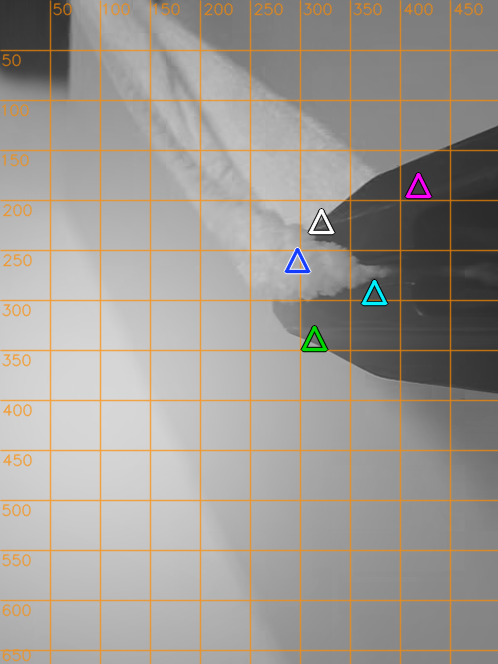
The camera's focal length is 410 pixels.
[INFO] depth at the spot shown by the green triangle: 0.072 meters
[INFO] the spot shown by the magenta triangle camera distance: 0.059 meters
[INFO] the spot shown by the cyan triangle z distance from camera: 0.062 meters
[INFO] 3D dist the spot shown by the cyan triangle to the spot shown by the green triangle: 0.014 meters
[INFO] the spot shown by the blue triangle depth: 0.070 meters
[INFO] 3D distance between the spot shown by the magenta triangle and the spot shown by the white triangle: 0.017 meters
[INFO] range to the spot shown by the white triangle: 0.070 meters
